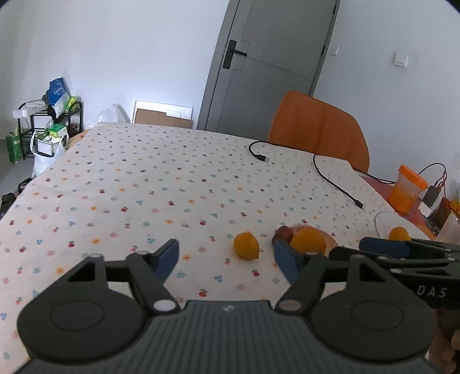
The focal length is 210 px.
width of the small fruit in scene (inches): 1.0
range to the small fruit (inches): 8.1
